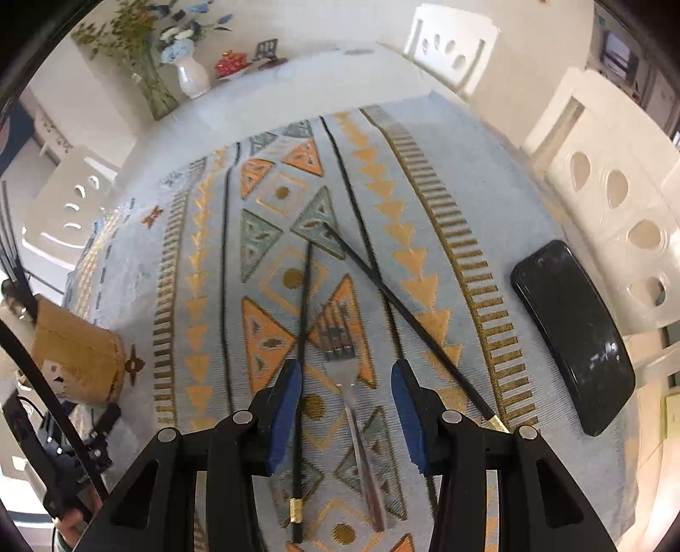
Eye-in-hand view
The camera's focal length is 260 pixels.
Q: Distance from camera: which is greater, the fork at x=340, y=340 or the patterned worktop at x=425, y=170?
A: The patterned worktop.
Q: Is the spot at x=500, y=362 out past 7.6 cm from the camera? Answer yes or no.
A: Yes.
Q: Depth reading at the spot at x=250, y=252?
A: 21.8 cm.
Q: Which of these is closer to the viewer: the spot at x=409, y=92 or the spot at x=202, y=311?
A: The spot at x=202, y=311.
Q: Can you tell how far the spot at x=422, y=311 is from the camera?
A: 17.5 cm.
